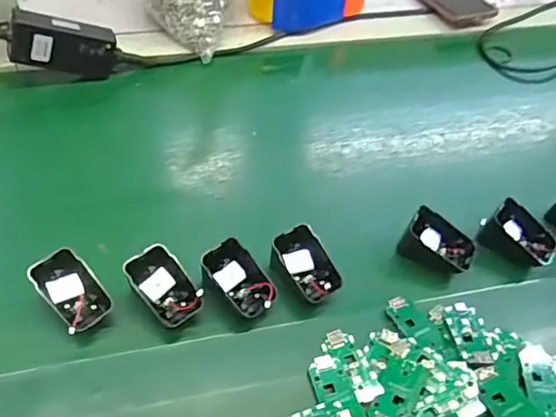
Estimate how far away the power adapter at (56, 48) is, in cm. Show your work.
Opposite edges: (9, 35), (117, 61)
Actual span ≈ 12.6 cm
Span in the image = √((117 − 9)² + (61 − 35)²) = 111 px
Focal length ≈ 550 px
Distance = focal length × actual span ÷ span in the image = 550 × 12.6 ÷ 111 = 62.4 cm
